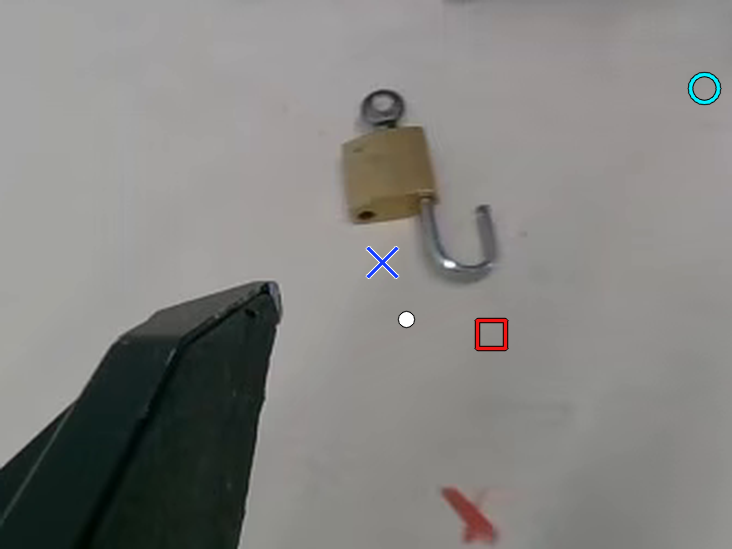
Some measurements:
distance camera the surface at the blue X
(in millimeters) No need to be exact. Its depth is about 220 mm.
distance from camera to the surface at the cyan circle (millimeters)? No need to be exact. I'd estimate 248 mm.
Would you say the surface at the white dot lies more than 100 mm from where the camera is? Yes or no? yes
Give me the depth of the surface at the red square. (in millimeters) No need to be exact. Approximately 207 mm.
